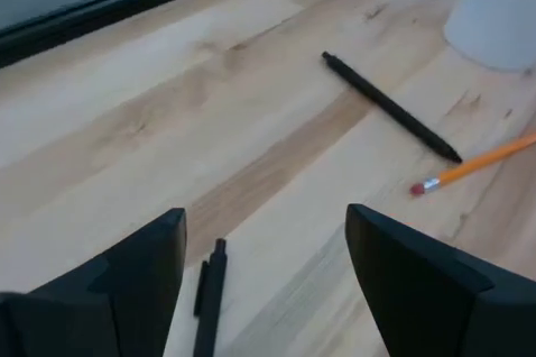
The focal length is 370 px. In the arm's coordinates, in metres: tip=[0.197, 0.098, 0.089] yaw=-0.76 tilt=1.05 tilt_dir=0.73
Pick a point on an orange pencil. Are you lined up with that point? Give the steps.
Orange pencil: pixel (492, 156)
Going straight down, the gripper lands at: (226, 324)
Error right in the image ≈ 0.202 m
Error up in the image ≈ 0.121 m
Image right, in the arm's axes = (cos(yaw), sin(yaw)) = (cos(-0.76), sin(-0.76)) = (0.725, -0.689)
Image up, in the arm's axes = (-sin(yaw), cos(yaw)) = (0.689, 0.725)
Move = error right · image right + error up · image up = 0.202 · (0.725, -0.689) + 0.121 · (0.689, 0.725) = (0.230, -0.051) m
Goal = tip + move = (0.197, 0.098) + (0.230, -0.051) = (0.427, 0.047) m
Length of the move = √(0.230² + (-0.051)²) = 0.236 m
Lined up (within 0.02 m)? 0.236 ≥ 0.02, so no
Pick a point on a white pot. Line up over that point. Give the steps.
White pot: pixel (515, 18)
Going straight down, the gripper lands at: (226, 324)
Error right in the image ≈ 0.248 m
Error up in the image ≈ 0.243 m
Image right, in the arm's axes = (cos(yaw), sin(yaw)) = (cos(-0.76), sin(-0.76)) = (0.725, -0.689)
Image up, in the arm's axes = (-sin(yaw), cos(yaw)) = (0.689, 0.725)
Move = error right · image right + error up · image up = 0.248 · (0.725, -0.689) + 0.243 · (0.689, 0.725) = (0.347, 0.005) m
Goal = tip + move = (0.197, 0.098) + (0.347, 0.005) = (0.544, 0.103) m
Length of the move = √(0.347² + 0.005²) = 0.347 m
Lined up to begin with (within 0.02 m)? 0.347 ≥ 0.02, so no
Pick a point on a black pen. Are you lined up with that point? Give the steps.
Black pen: pixel (360, 83)
Going straight down, the gripper lands at: (226, 324)
Error right in the image ≈ 0.112 m
Error up in the image ≈ 0.192 m
Image right, in the arm's axes = (cos(yaw), sin(yaw)) = (cos(-0.76), sin(-0.76)) = (0.725, -0.689)
Image up, in the arm's axes = (-sin(yaw), cos(yaw)) = (0.689, 0.725)
Move = error right · image right + error up · image up = 0.112 · (0.725, -0.689) + 0.192 · (0.689, 0.725) = (0.213, 0.062) m
Goal = tip + move = (0.197, 0.098) + (0.213, 0.062) = (0.410, 0.160) m
Length of the move = √(0.213² + 0.062²) = 0.222 m
Lined up (within 0.02 m)? 0.222 ≥ 0.02, so no
